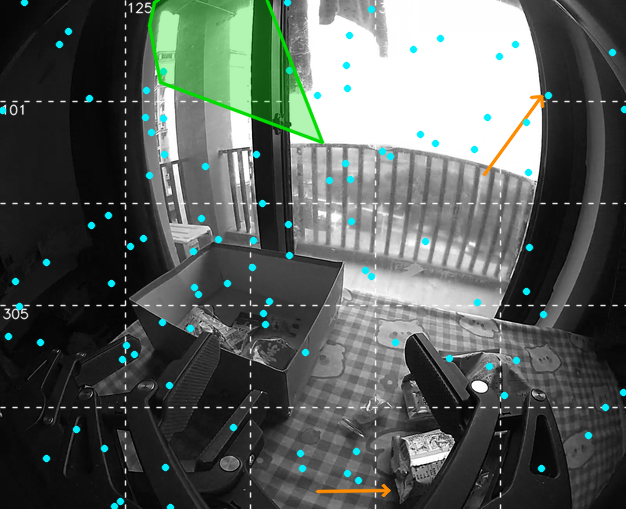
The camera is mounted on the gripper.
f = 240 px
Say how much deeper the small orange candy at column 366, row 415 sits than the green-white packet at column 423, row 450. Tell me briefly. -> 7.4 cm more distance.
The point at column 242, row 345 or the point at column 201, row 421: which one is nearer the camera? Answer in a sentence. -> That would be the point at column 201, row 421.
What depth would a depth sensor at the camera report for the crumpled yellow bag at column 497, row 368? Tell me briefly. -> Looks like 22.8 cm.
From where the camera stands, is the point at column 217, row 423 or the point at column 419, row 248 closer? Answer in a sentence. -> That would be the point at column 217, row 423.
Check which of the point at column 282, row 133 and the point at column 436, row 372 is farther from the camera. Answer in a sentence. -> The farther one is the point at column 282, row 133.
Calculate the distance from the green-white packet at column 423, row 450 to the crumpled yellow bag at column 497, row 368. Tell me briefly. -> Straight line: 14.7 cm.
